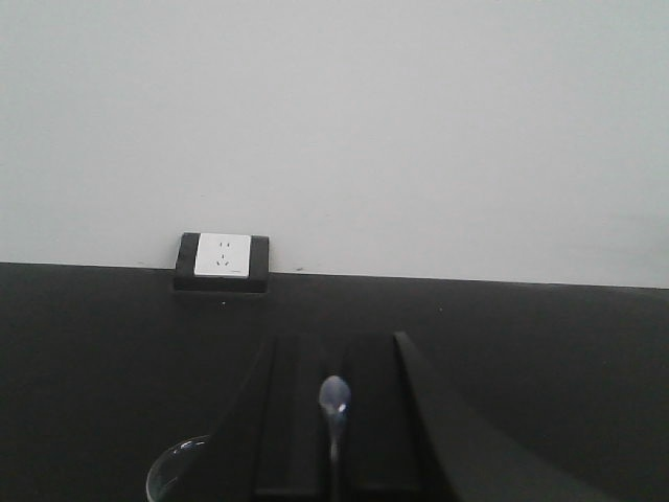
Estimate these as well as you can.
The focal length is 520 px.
Q: i need the depth for the surface at (506, 130)
Roughly is fine.
A: 0.87 m
Q: Please report the distance between the lens and the surface at (42, 63). Roughly is fine.
A: 0.77 m
Q: What's the 3D distance the surface at (69, 17) to the surface at (506, 130)? Roughly is fine.
A: 0.70 m
Q: What distance separates the surface at (67, 38) from the camera? Roughly is fine.
A: 0.76 m
Q: Depth reading at the surface at (283, 108)? Roughly is fine.
A: 0.83 m
Q: Which has the larger distance to the camera, the surface at (69, 17) or the surface at (75, 385)?
A: The surface at (69, 17)
Q: What is the distance between the camera and the surface at (564, 273)? Roughly is fine.
A: 0.97 m
